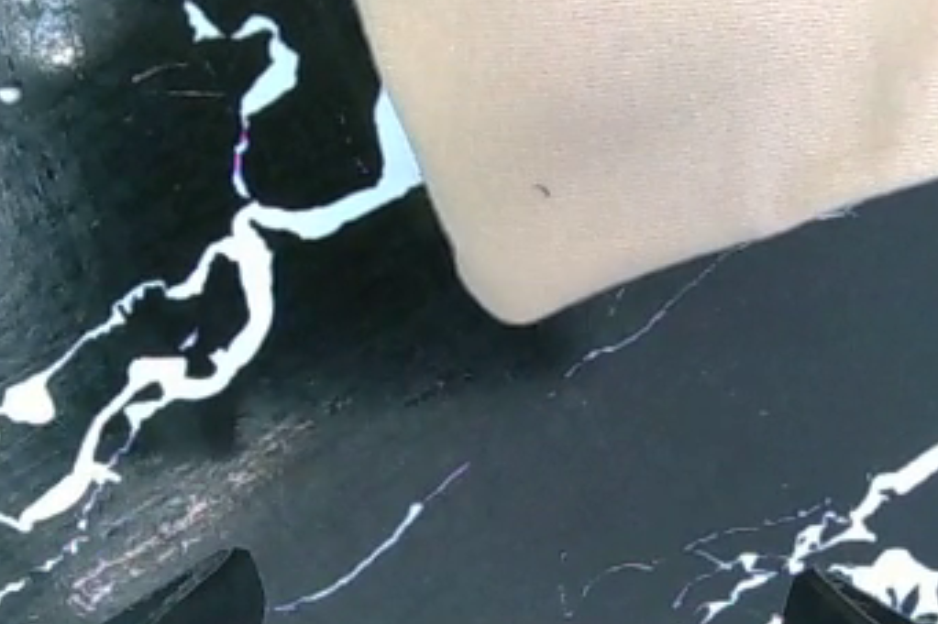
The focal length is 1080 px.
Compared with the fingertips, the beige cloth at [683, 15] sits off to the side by 2.1 centimetres right.
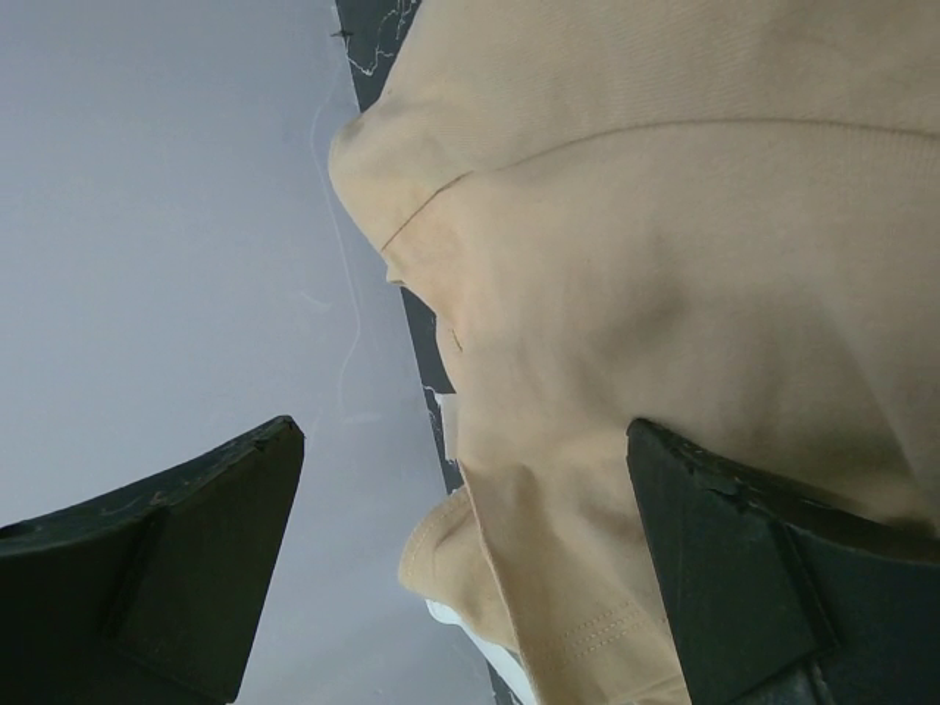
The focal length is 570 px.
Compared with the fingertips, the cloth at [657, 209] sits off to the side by 3.7 centimetres right.
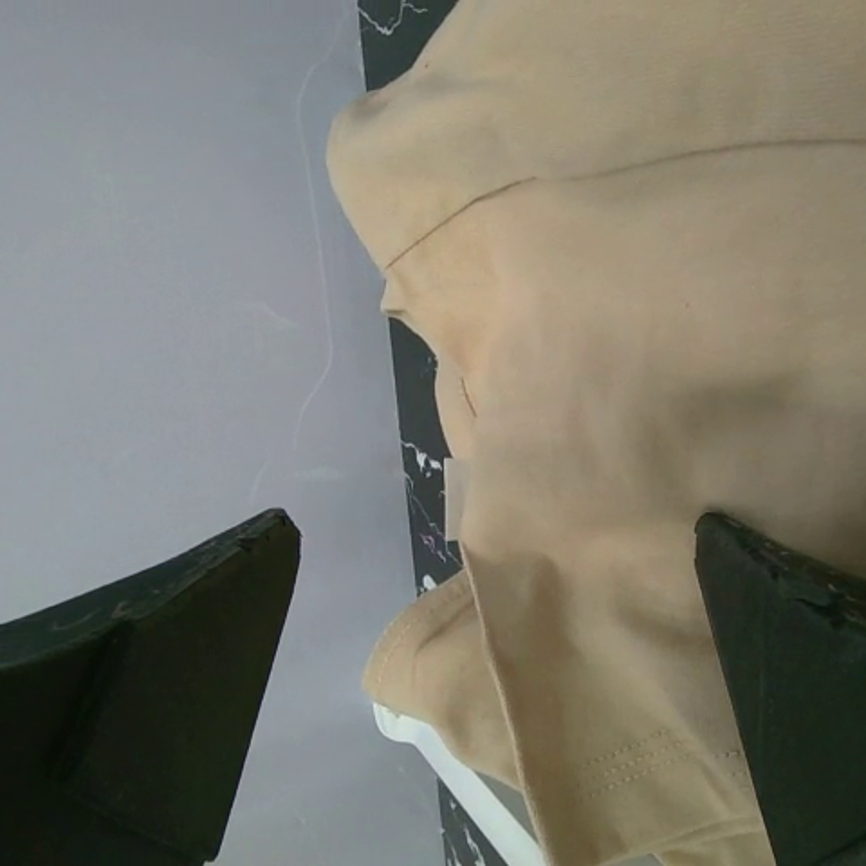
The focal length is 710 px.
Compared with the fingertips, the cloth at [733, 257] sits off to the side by 3.9 centimetres right.
